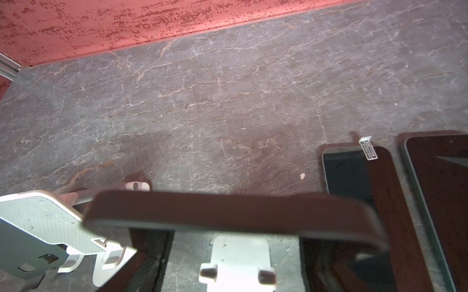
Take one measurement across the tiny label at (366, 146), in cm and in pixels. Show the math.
Physical span ≈ 2.5 cm
Opposite edges: (364, 137), (371, 159)
Span in pixels = √((371 − 364)² + (159 − 137)²) = 23 px
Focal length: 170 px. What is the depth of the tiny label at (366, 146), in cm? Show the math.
Distance = focal length × physical span / span in pixels = 170 × 2.5 / 23 = 18.5 cm
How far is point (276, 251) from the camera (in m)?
0.179
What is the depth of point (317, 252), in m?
0.065
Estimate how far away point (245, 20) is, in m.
0.333
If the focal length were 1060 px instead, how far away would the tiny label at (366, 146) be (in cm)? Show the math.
Distance = focal length × physical span / span in pixels = 1060 × 2.5 / 23 = 115.2 cm
